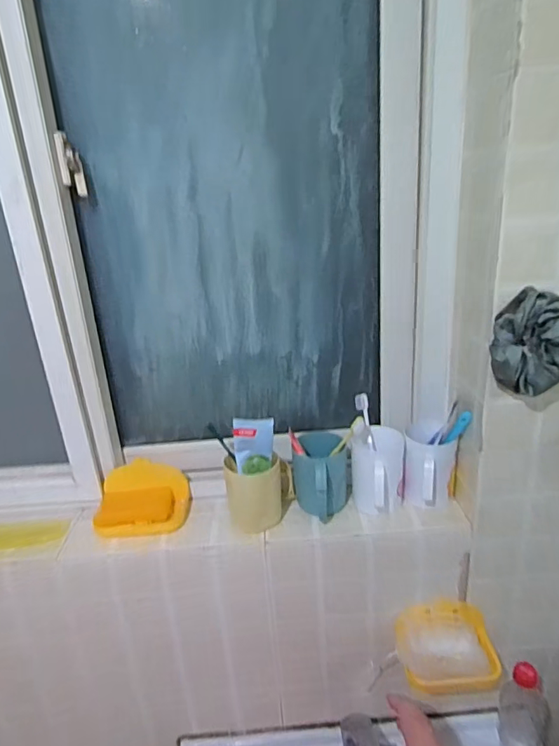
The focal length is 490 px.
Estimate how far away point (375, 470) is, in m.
0.714
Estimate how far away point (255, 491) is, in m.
0.695
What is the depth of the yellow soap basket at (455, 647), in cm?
73.0
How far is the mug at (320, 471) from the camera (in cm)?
74.4
